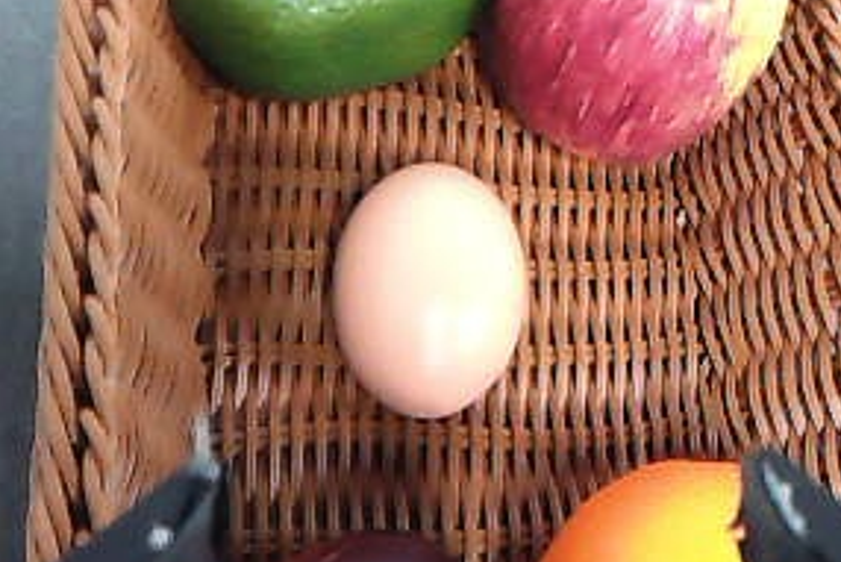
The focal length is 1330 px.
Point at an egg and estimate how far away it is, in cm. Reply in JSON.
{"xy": [430, 257], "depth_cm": 29.3}
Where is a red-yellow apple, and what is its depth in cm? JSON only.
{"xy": [639, 13], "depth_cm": 30.7}
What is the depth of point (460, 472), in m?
0.31
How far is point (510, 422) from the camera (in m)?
0.32
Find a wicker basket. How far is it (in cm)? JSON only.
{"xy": [730, 292], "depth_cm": 34.7}
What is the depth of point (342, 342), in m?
0.30
